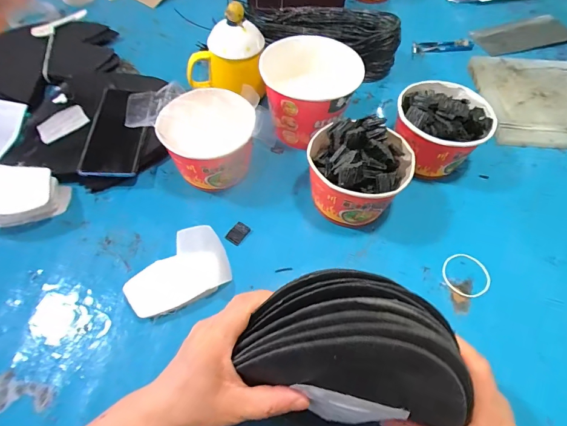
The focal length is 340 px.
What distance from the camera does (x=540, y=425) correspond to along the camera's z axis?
32.8 cm

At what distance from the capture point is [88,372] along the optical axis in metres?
0.35

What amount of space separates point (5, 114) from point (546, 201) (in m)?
0.75

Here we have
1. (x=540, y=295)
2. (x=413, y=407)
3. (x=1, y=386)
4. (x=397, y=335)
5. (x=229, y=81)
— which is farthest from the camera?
(x=229, y=81)

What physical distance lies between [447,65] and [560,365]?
483 millimetres

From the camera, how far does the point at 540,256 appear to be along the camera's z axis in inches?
16.69

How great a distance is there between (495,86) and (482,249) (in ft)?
0.99

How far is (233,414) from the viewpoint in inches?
10.20

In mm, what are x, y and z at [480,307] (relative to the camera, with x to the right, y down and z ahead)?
(222, 106, 388)

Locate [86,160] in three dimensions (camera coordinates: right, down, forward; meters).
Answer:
(-0.258, -0.069, 0.447)

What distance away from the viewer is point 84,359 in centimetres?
35.3

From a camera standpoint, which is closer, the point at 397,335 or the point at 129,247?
the point at 397,335

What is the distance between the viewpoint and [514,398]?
0.34m

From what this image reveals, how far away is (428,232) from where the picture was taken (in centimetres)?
43.6

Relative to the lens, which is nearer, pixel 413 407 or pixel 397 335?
pixel 397 335

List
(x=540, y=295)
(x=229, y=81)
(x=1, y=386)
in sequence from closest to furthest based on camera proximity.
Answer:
(x=1, y=386) → (x=540, y=295) → (x=229, y=81)

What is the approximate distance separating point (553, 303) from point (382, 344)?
1.014 feet

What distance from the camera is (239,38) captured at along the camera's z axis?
0.45 meters

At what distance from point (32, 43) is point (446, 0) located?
0.80 metres

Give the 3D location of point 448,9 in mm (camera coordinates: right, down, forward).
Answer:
(348, -431, 717)

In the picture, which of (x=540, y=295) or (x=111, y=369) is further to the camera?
(x=540, y=295)

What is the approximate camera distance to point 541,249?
0.43 meters

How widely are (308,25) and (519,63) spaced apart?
37.1 centimetres
